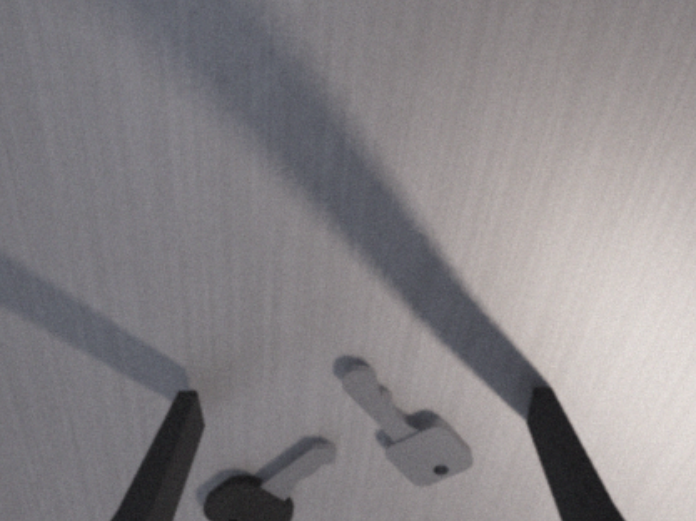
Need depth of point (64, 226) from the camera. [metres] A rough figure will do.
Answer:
0.11 metres.
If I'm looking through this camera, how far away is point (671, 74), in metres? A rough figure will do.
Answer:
0.08 metres.
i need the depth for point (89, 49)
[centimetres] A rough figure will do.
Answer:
9 centimetres.
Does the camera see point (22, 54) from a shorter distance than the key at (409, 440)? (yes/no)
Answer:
Yes.
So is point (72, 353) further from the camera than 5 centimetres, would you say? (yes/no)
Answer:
Yes.
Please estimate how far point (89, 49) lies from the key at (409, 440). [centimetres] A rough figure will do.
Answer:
11 centimetres.
